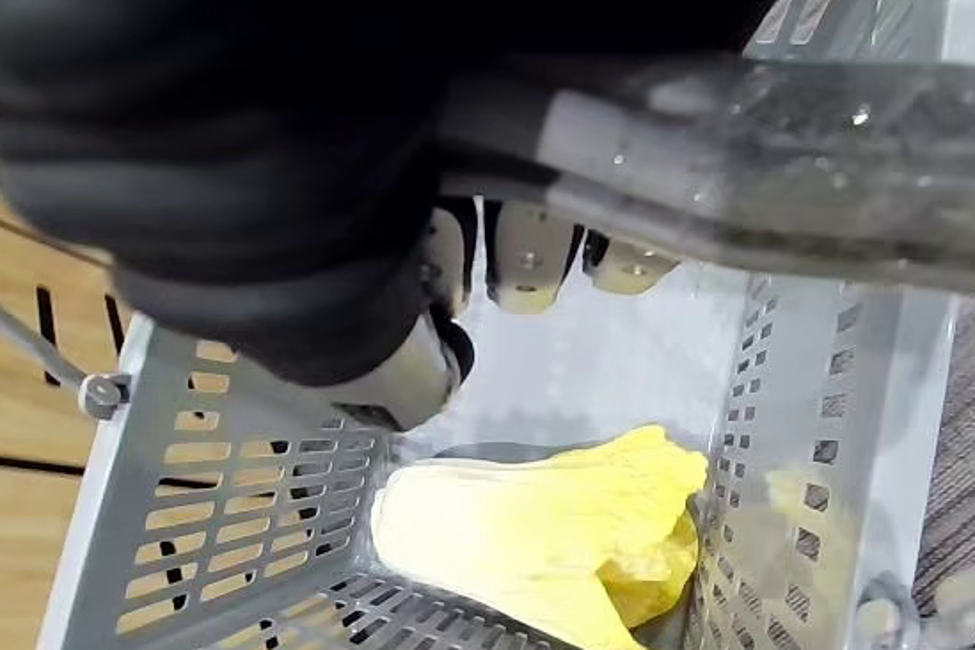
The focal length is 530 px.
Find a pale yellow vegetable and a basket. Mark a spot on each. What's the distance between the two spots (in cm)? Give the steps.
Pale yellow vegetable: pixel (578, 563), depth ≈ 30.4 cm
Basket: pixel (222, 606), depth ≈ 28.6 cm
Difference in the image plane ≈ 19.5 cm
Depth difference = 30.4 - 28.6 = 1.8 cm
Total distance = √(difference in the image plane² + depth difference²) = √(19.5² + 1.8²) = 19.6 cm
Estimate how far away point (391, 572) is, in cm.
37.1
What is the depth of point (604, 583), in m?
0.304
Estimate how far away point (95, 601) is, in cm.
22.4
